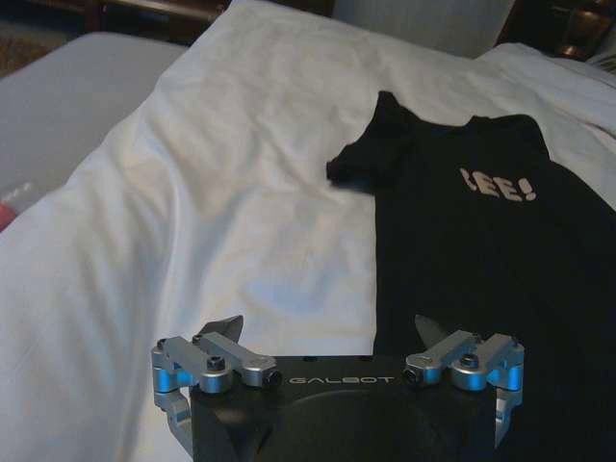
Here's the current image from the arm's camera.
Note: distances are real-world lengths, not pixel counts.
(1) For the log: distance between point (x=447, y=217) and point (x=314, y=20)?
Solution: roughly 1.163 m
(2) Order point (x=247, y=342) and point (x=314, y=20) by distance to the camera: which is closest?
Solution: point (x=247, y=342)
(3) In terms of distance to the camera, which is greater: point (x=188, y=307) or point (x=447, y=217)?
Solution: point (x=447, y=217)
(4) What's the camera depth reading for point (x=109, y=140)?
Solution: roughly 0.499 m
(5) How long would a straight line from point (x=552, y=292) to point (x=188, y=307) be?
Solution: roughly 0.362 m
